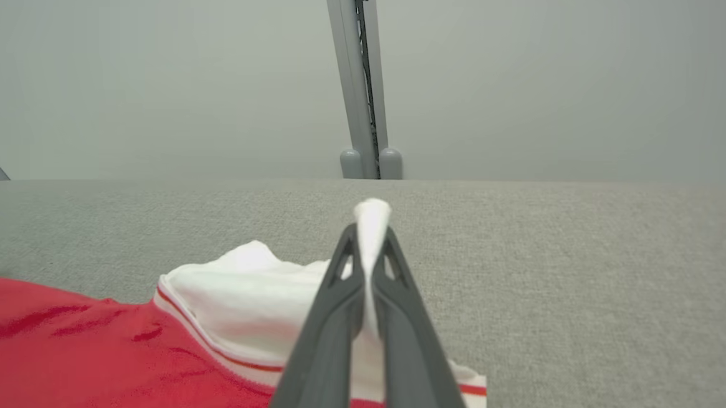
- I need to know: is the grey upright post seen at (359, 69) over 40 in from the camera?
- no
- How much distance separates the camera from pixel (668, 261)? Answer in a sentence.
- In this image, the depth of pixel (668, 261) is roughly 0.202 m.
